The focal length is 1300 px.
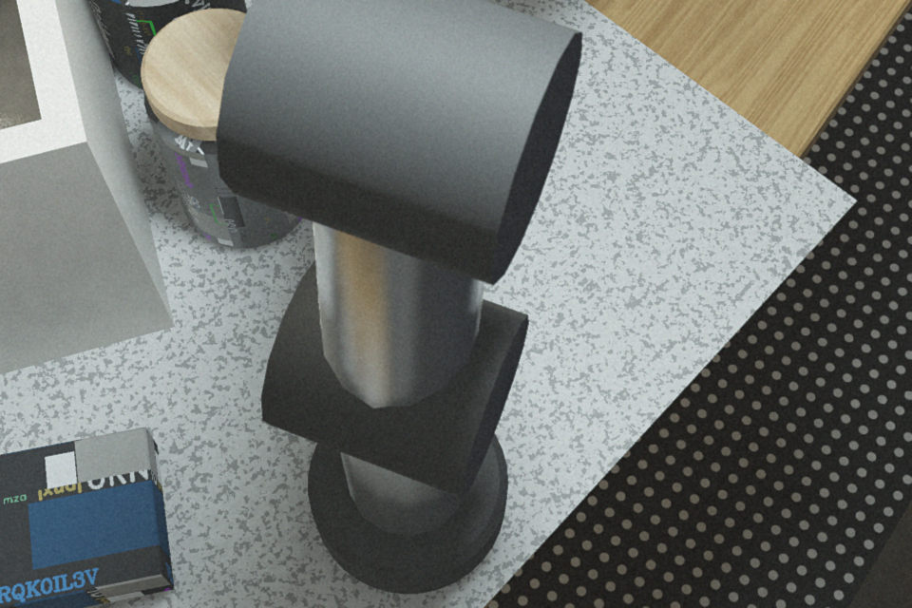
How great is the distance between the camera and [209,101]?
54.9cm

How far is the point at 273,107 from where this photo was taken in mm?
305

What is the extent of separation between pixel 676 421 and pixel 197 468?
1004 mm

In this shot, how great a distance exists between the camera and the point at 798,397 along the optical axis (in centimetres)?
154.3

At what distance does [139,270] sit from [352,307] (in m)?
0.229

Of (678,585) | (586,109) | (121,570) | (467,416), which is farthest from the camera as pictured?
(678,585)

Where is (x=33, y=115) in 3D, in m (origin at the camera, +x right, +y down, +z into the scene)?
(-0.219, -0.098, 0.677)

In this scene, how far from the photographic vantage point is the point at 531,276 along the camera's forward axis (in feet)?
2.111

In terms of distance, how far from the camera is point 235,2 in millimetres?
652

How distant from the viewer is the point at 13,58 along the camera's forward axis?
0.692 meters

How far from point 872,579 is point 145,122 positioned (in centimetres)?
102.4

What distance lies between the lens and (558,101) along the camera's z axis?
325mm

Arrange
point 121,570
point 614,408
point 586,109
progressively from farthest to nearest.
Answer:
point 586,109
point 614,408
point 121,570

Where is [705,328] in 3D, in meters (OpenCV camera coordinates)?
(0.121, 0.012, 0.633)

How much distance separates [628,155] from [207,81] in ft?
0.751

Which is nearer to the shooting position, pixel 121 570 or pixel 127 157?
pixel 121 570

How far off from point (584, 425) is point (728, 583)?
91.0cm

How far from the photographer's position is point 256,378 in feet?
2.035

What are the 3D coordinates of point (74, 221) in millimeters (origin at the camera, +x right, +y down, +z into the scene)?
(-153, -33, 522)

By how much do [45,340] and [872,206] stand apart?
127.7cm

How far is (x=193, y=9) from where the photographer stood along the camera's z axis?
2.046 feet

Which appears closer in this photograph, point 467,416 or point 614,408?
point 467,416
